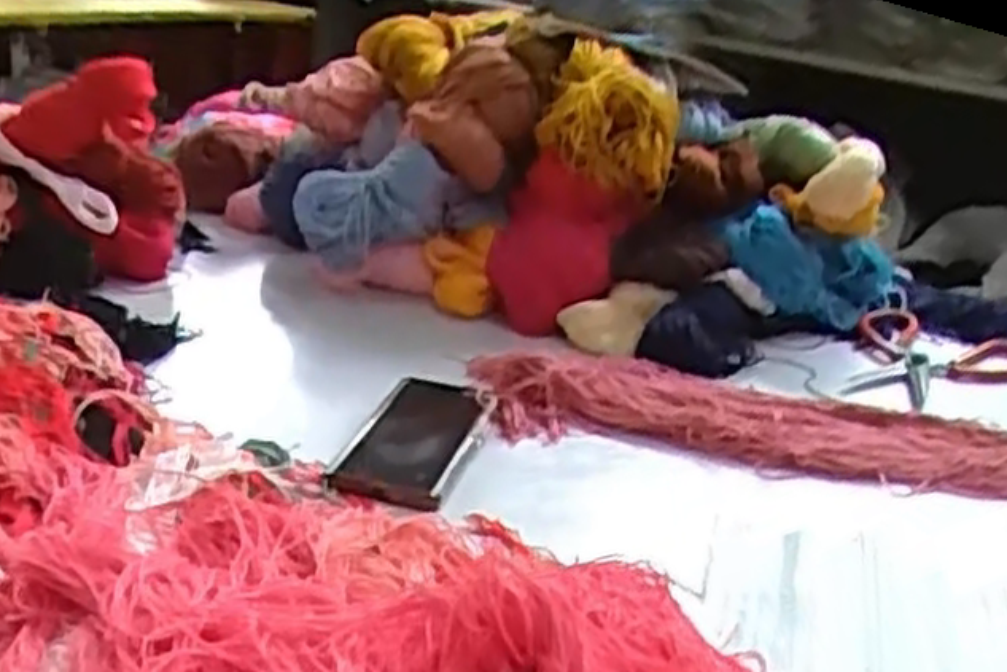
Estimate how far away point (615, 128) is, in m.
0.951
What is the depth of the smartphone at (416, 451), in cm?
76.7
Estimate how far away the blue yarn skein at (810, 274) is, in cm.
102.8
